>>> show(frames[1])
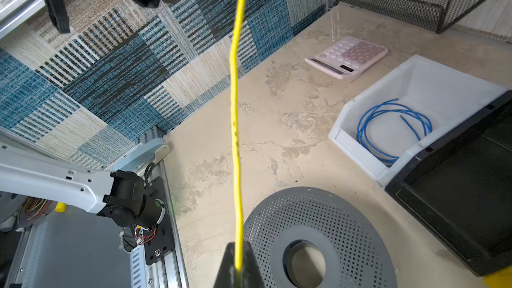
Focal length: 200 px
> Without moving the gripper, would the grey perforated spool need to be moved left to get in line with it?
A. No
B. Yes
B
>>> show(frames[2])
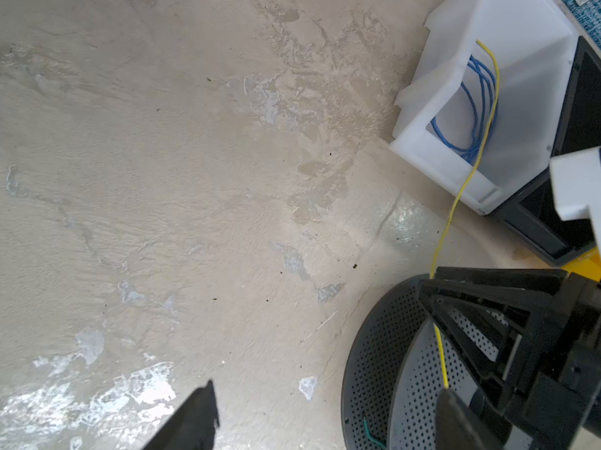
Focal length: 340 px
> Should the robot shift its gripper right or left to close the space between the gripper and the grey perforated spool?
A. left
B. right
B
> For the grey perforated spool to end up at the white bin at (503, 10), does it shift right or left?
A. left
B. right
B
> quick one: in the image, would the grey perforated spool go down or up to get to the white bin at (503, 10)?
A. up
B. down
A
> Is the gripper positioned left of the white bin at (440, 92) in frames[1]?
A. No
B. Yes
B
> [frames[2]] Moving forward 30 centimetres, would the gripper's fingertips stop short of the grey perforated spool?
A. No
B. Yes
A
